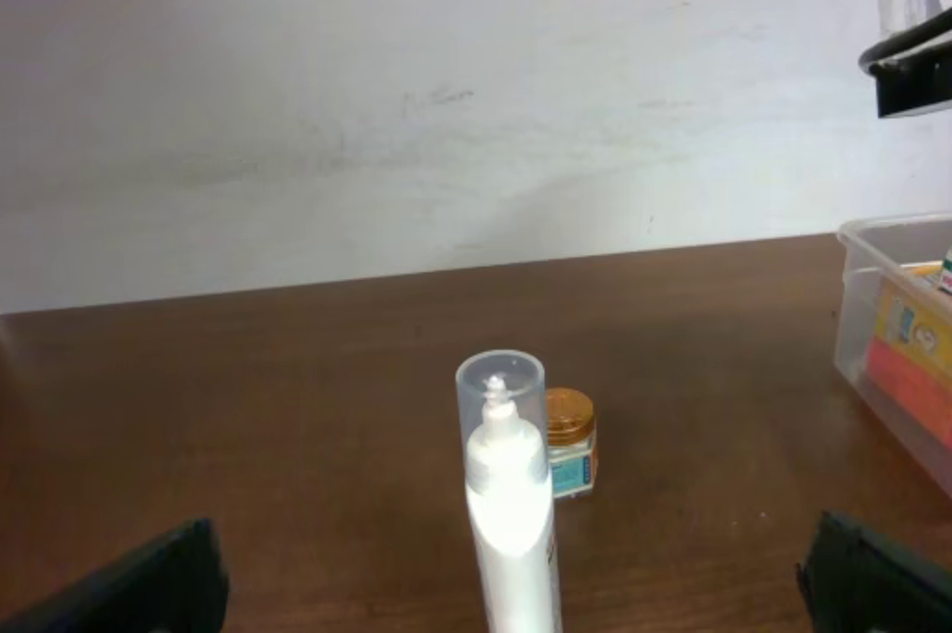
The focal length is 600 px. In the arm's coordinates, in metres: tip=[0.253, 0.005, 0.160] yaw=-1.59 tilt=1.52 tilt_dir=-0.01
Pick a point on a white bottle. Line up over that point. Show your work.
White bottle: at (508, 478)
Spot straight below the gripper: below the picture
Offset right in the picture ≈ -0.008 m
Offset up in the picture ≈ 0.078 m
Picture right, in the arm's axes = (cos(yaw), sin(yaw)) = (cos(-1.59), sin(-1.59)) = (-0.019, -1.000)
Picture up, in the arm's axes = (-sin(yaw), cos(yaw)) = (1.000, -0.019)
Move = offset right × picture right + offset up × picture up = -0.008 × (-0.019, -1.000) + 0.078 × (1.000, -0.019) = (0.078, 0.007) m
Target = tip + move = (0.253, 0.005) + (0.078, 0.007) = (0.331, 0.012) m
Distance to move = √(0.078² + 0.007²) = 0.078 m
Lined up before moving (within 0.02 m)? 0.078 ≥ 0.02, so no
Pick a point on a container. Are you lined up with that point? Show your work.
Container: at (936, 409)
Spot straight below the gripper: below the picture
Offset right in the picture ≈ 0.212 m
Offset up in the picture ≈ 0.193 m
Picture right, in the arm's axes = (cos(yaw), sin(yaw)) = (cos(-1.59), sin(-1.59)) = (-0.019, -1.000)
Picture up, in the arm's axes = (-sin(yaw), cos(yaw)) = (1.000, -0.019)
Move = offset right × picture right + offset up × picture up = 0.212 × (-0.019, -1.000) + 0.193 × (1.000, -0.019) = (0.189, -0.216) m
Target = tip + move = (0.253, 0.005) + (0.189, -0.216) = (0.442, -0.211) m
Distance to move = √(0.189² + (-0.216)²) = 0.287 m
Lined up (within 0.02 m)? 0.287 ≥ 0.02, so no
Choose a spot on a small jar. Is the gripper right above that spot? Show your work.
Small jar: at (569, 406)
Spot straight below the gripper: below the picture
Offset right in the picture ≈ 0.016 m
Offset up in the picture ≈ 0.192 m
Picture right, in the arm's axes = (cos(yaw), sin(yaw)) = (cos(-1.59), sin(-1.59)) = (-0.019, -1.000)
Picture up, in the arm's axes = (-sin(yaw), cos(yaw)) = (1.000, -0.019)
Move = offset right × picture right + offset up × picture up = 0.016 × (-0.019, -1.000) + 0.192 × (1.000, -0.019) = (0.192, -0.020) m
Target = tip + move = (0.253, 0.005) + (0.192, -0.020) = (0.445, -0.015) m
Distance to move = √(0.192² + (-0.020)²) = 0.193 m
Lined up (within 0.02 m)? 0.193 ≥ 0.02, so no
